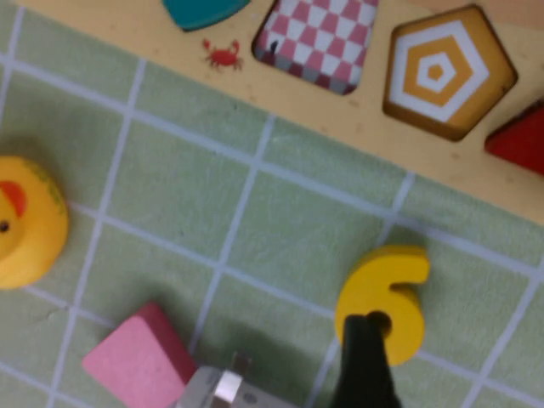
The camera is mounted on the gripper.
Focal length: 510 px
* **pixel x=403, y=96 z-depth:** 6.0 in
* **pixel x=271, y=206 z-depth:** 6.8 in
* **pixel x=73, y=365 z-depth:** 8.2 in
